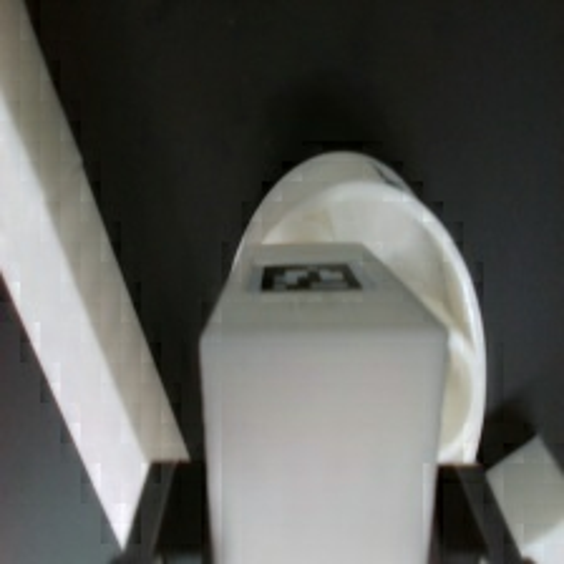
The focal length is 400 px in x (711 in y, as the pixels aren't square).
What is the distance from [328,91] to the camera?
0.510ft

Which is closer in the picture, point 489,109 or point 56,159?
point 56,159

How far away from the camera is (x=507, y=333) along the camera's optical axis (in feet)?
0.599

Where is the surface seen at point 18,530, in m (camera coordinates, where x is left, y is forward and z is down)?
(0.128, 0.190, 0.068)

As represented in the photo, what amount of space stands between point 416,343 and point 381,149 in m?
0.105

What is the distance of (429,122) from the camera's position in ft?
0.525

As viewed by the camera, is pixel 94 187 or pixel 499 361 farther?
pixel 499 361

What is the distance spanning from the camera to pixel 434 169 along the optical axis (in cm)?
16.4

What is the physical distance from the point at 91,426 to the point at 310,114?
0.344ft

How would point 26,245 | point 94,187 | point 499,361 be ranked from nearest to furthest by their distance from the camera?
point 26,245, point 94,187, point 499,361

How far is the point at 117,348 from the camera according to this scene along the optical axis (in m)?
0.149

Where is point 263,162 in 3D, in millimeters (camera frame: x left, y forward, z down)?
(9, 160, -26)

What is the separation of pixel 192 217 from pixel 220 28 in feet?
0.142

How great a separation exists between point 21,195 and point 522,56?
0.183 metres

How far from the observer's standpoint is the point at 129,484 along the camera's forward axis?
0.151m

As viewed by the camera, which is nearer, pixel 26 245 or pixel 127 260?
pixel 26 245

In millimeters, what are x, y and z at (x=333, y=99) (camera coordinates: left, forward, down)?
(-19, 156, -39)

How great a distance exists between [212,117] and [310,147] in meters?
0.039

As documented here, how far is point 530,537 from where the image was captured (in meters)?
0.166

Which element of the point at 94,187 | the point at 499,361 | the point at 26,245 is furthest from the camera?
the point at 499,361

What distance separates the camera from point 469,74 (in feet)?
0.515

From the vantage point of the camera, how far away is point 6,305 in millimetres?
166

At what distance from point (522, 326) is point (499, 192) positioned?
4.0 cm
